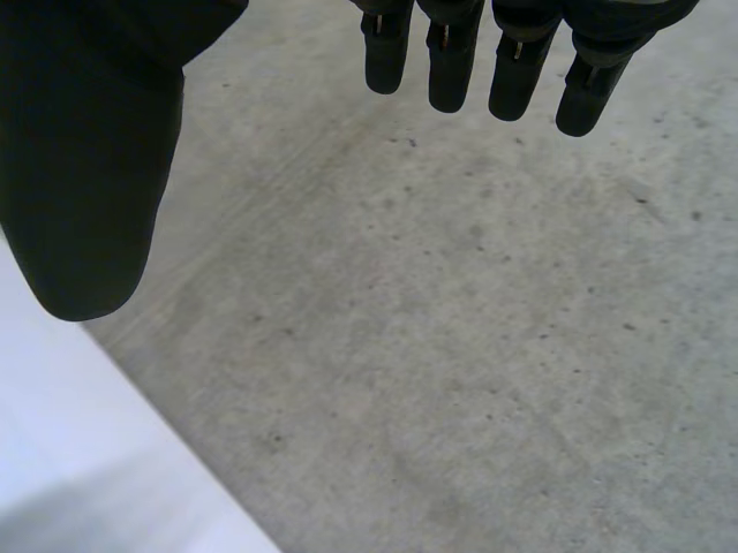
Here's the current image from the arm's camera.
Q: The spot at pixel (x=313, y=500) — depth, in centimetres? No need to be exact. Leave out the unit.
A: 49
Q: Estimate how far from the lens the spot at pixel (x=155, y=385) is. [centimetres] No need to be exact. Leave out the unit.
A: 51
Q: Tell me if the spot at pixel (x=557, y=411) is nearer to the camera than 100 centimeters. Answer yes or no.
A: Yes
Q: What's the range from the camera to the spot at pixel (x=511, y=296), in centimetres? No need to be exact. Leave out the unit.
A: 51
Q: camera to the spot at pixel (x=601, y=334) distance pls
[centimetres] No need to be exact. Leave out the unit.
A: 51
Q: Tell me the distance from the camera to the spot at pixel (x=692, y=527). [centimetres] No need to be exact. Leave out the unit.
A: 48
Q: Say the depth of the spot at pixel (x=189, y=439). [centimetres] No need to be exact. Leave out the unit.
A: 51
